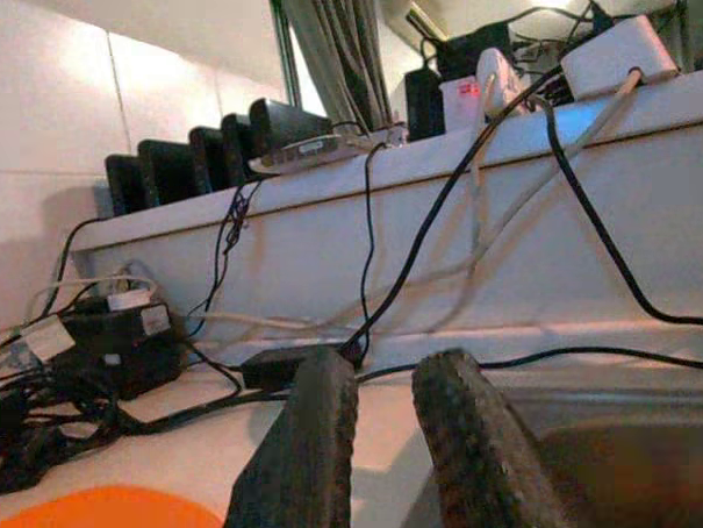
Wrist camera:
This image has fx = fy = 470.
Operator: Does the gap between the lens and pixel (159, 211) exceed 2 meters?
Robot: no
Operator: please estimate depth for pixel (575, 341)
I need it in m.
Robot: 0.426 meters
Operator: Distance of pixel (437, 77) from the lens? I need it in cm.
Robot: 50.8 centimeters
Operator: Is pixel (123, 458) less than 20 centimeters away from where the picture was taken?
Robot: no
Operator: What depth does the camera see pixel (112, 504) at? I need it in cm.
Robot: 31.3 centimeters
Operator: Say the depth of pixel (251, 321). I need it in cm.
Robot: 59.6 centimeters
